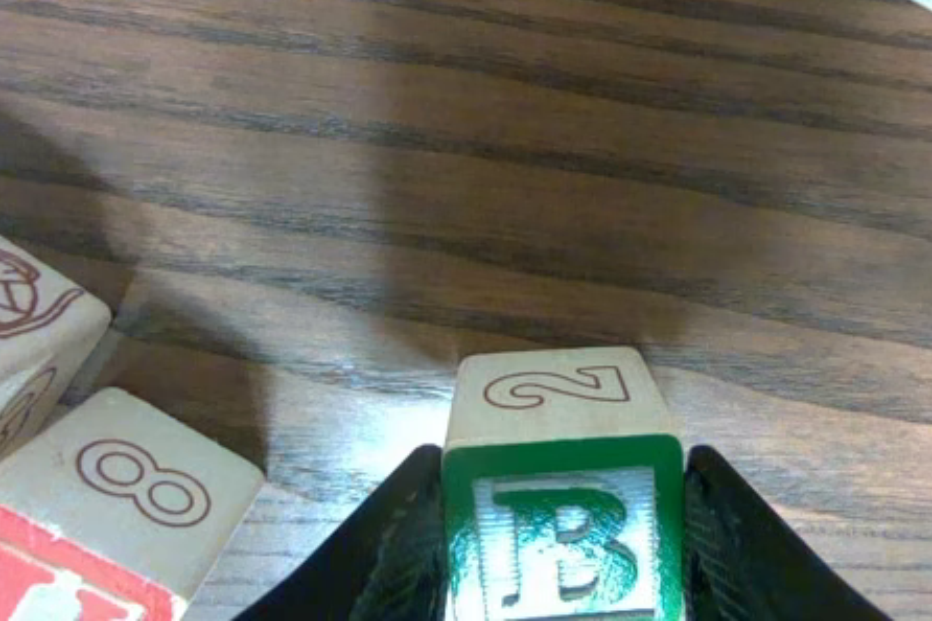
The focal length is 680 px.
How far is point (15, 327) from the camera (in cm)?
8.9
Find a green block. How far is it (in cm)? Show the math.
Position in the image: (563, 507)
Opposite edges: (448, 530), (682, 527)
Size in pixels = √((682 - 448)² + (530 - 527)²) = 234 px
Physical size ≈ 2.8 cm
Distance from the camera = focal length × physical size / size in pixels = 680 × 2.8 / 234 = 8.1 cm
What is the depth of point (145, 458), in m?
0.099
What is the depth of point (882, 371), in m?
0.116
